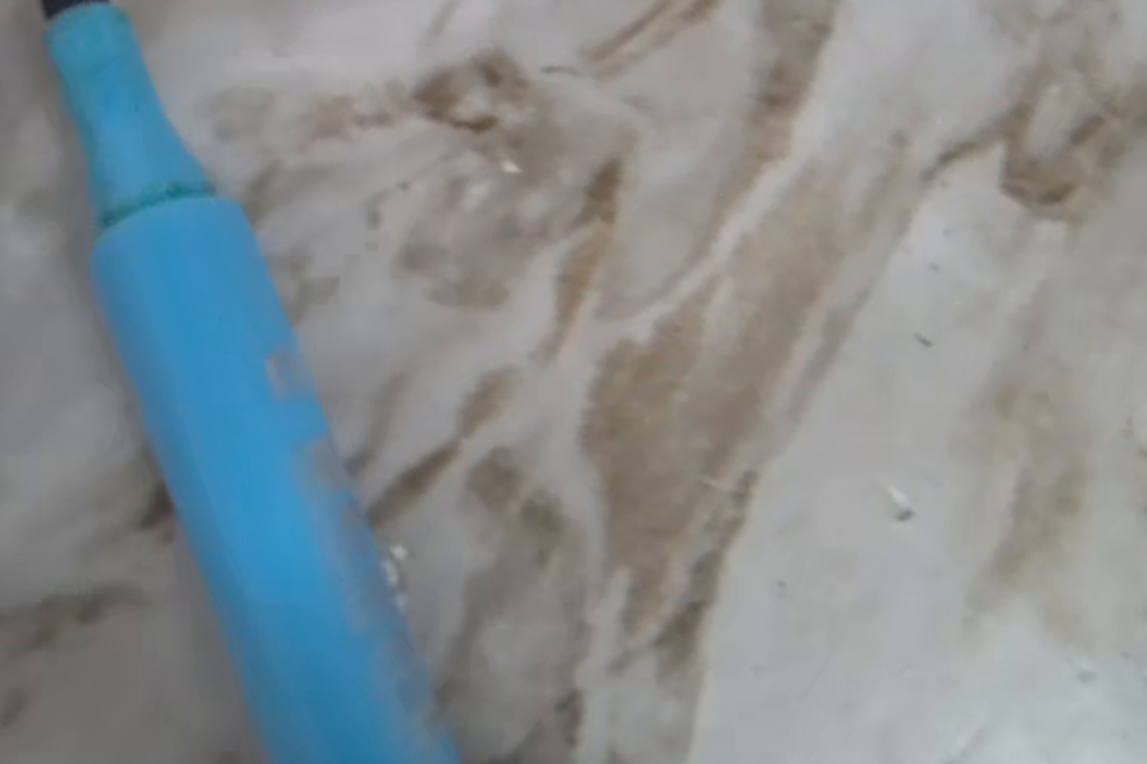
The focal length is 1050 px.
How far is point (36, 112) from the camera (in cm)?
10.1
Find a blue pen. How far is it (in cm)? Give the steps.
Pixel: (277, 534)
Edges: (222, 630), (382, 569)
Apparent size = sqrt((382 - 222)^2 + (630 - 569)^2) = 171 px
Actual size ≈ 1.4 cm
Distance from the camera = focal length * actual size / apparent size = 1050 * 1.4 / 171 = 8.6 cm
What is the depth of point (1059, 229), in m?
0.111
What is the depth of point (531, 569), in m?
0.102
